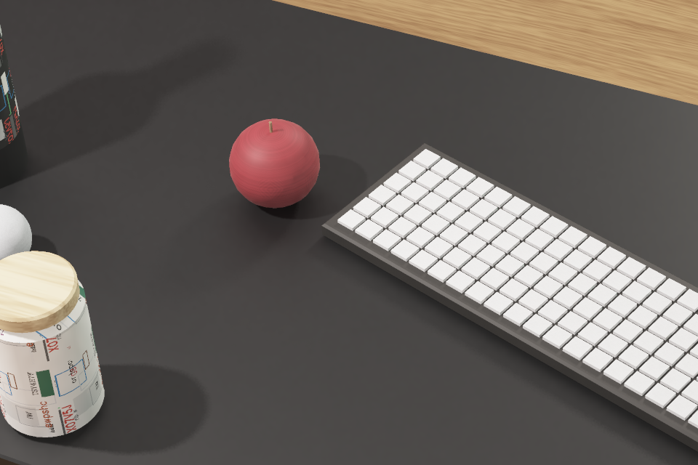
Operator: What depth would a depth sensor at the camera report for the jar at column 46, row 346?
a) 0.68 meters
b) 3.15 meters
c) 0.31 meters
d) 1.46 meters
Robot: d)
Operator: depth of pixel column 89, row 5 relative to pixel column 517, row 317, how much more
a) 0.35 meters
b) 0.19 meters
c) 0.11 meters
Robot: a)
Operator: Report the point-to-point distance between the jar at column 46, row 346 and the keyboard at column 535, row 283.
a) 0.21 meters
b) 0.39 meters
Robot: b)
Operator: What distance separates the keyboard at column 535, row 283 from the camera?
a) 3.87 meters
b) 1.60 meters
c) 2.49 meters
Robot: b)
Operator: Tell me how far into the scene pixel column 462, row 297 sits, measured from the camera.
a) 1.59 meters
b) 2.97 meters
Robot: a)
Operator: the camera and pixel column 572, row 256 less than 4 meters apart?
a) Yes
b) No
Robot: a)
